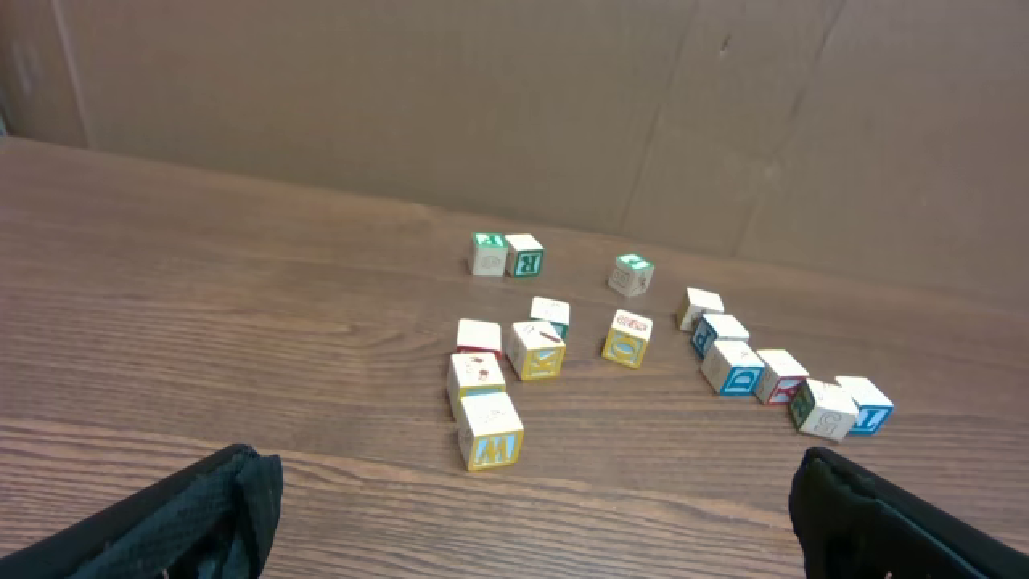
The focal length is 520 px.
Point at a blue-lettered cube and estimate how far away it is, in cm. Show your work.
Pixel: (873, 404)
Opposite edges: (860, 377), (876, 433)
Size in pixels = √((876 - 860)² + (433 - 377)²) = 58 px
Real size ≈ 4.1 cm
Depth = focal length · real size / size in pixels = 520 · 4.1 / 58 = 36.8 cm
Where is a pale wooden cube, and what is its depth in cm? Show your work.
Pixel: (491, 431)
Opposite edges: (486, 394), (495, 467)
Size in pixels = √((495 - 486)² + (467 - 394)²) = 74 px
Real size ≈ 4.2 cm
Depth = focal length · real size / size in pixels = 520 · 4.2 / 74 = 29.5 cm
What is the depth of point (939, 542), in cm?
6.2
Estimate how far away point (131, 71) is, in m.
0.569
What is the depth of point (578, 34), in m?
0.528
